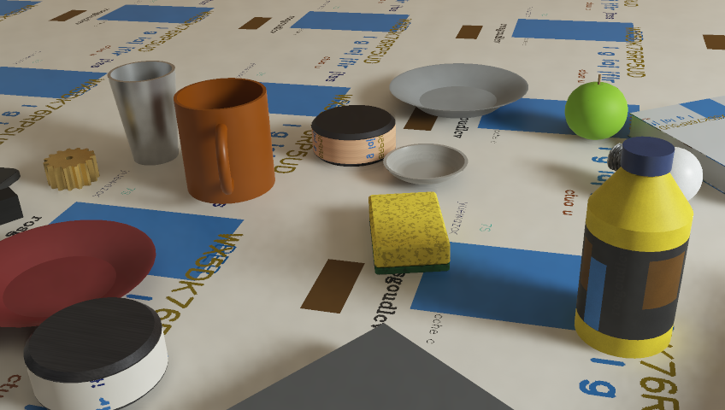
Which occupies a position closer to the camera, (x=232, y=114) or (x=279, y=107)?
(x=232, y=114)

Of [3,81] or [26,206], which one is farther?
[3,81]

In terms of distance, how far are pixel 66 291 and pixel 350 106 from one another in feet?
1.169

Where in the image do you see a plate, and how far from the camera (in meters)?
(69, 267), 0.636 meters

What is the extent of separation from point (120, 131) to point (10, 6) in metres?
0.693

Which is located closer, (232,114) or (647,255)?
(647,255)

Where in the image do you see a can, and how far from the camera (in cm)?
(353,135), 77.3 cm

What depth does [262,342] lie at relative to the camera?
55.0 cm

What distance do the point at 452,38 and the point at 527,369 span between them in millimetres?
726

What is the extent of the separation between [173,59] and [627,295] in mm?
794

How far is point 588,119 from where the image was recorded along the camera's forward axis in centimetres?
79.4

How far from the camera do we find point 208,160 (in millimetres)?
711

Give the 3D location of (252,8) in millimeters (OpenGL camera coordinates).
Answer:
(-185, 331, -1348)

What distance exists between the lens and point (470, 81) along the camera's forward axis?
96.9cm

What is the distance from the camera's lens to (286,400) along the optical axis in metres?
0.455

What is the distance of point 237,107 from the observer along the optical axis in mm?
692

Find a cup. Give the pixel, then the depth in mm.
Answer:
[147, 109], 775 mm

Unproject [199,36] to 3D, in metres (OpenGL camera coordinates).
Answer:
(-0.246, 0.255, -1.211)

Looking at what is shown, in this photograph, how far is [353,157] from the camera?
2.561 feet

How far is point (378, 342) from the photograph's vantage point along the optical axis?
0.497m
